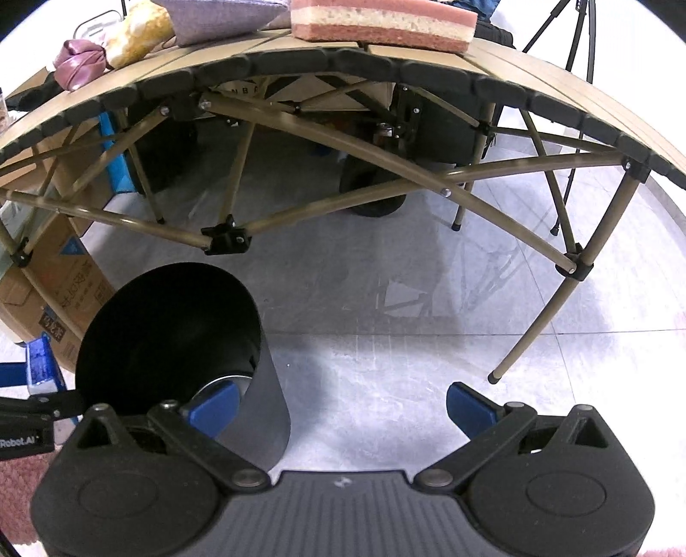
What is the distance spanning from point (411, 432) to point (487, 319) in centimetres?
29.5

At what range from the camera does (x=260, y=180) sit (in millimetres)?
903

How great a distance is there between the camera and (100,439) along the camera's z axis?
67mm

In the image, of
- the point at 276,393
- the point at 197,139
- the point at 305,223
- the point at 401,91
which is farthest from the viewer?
the point at 197,139

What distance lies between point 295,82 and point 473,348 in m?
0.677

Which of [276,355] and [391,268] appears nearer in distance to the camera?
[276,355]

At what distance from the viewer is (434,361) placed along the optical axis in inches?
22.43

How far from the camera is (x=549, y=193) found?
0.963m

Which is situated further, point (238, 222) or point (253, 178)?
point (253, 178)

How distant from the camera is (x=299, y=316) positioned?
61.9cm

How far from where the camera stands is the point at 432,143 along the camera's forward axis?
0.787 m

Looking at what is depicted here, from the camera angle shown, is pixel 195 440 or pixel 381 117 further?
pixel 381 117

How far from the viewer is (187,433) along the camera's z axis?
0.232 ft

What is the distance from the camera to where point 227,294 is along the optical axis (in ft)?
1.117

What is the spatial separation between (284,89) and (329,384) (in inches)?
24.67

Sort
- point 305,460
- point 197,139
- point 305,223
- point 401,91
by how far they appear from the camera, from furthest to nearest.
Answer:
point 197,139 → point 305,223 → point 401,91 → point 305,460

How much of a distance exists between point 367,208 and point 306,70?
68.8 centimetres

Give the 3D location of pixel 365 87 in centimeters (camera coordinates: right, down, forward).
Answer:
(4.5, -48.6, 57.4)

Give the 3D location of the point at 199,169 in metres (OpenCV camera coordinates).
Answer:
(-0.507, -0.491, 0.957)

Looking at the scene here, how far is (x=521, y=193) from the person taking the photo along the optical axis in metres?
0.935

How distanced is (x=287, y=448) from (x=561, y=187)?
4.348 ft

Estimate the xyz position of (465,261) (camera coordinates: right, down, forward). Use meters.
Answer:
(0.291, -0.115, 0.722)

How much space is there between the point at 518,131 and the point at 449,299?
1.219 ft
